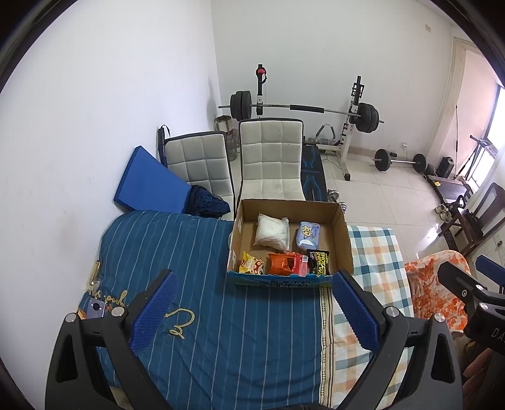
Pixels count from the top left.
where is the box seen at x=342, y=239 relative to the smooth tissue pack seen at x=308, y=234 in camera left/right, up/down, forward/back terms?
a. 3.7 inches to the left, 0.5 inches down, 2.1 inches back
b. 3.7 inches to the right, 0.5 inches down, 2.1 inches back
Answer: b
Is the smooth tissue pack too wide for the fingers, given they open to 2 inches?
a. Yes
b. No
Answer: a
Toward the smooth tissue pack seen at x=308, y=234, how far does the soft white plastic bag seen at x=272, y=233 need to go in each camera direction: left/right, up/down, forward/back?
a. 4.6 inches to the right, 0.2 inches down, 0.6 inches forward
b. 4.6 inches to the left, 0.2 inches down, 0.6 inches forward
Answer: a
